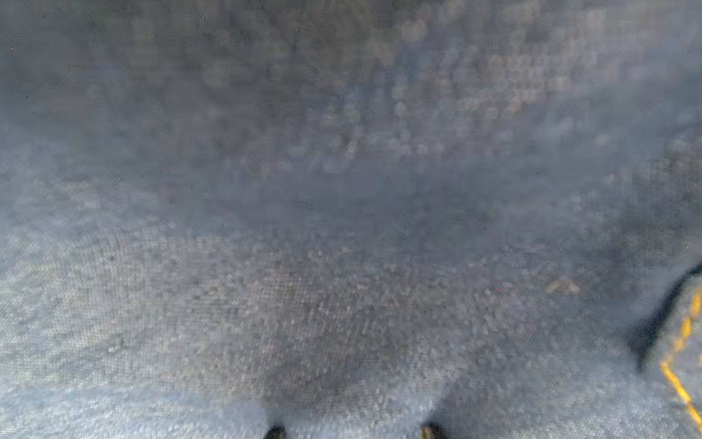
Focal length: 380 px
d(the surface at (354, 381), the surface at (65, 386)): 2.8 inches
d(the surface at (539, 180), the surface at (234, 360)): 2.8 inches
d(the surface at (609, 120), the surface at (271, 84)): 2.2 inches
depth reading for the surface at (271, 84): 2.5 inches
estimated depth of the surface at (65, 386): 3.6 inches
lens-to-surface at (354, 381) distance: 3.3 inches
measured depth of the surface at (539, 180): 2.6 inches
